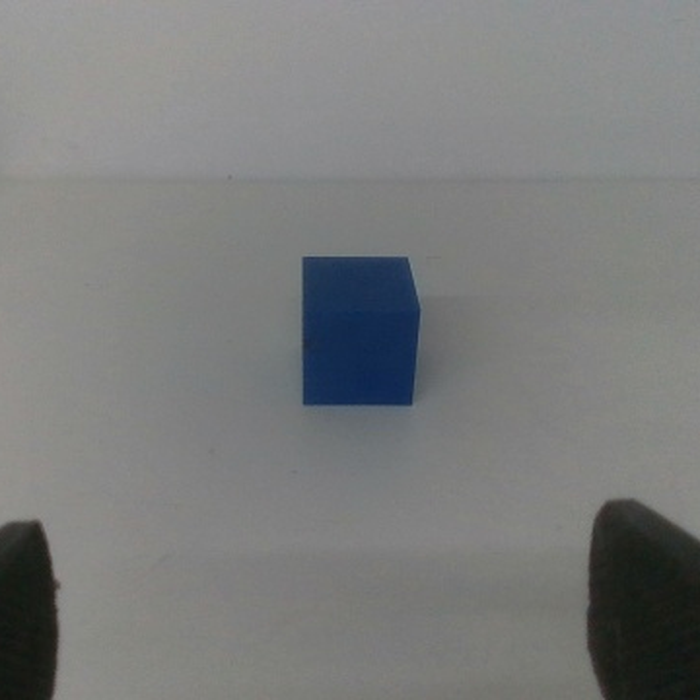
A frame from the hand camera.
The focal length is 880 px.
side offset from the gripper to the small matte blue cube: 2.2 cm to the right
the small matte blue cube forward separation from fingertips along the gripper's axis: 26.1 cm
